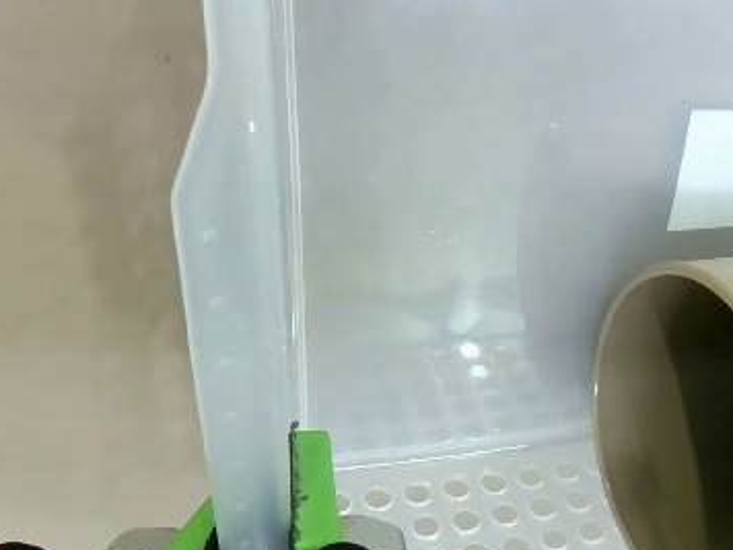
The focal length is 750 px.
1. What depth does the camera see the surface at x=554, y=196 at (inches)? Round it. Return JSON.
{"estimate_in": 7}
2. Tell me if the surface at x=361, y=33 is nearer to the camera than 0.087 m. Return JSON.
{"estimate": false}
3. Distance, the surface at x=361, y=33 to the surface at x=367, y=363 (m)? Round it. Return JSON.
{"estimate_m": 0.09}
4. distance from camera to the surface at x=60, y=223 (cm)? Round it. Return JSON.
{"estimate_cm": 17}
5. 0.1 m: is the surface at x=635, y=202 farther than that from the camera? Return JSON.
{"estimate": true}
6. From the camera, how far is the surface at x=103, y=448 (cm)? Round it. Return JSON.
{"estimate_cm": 21}
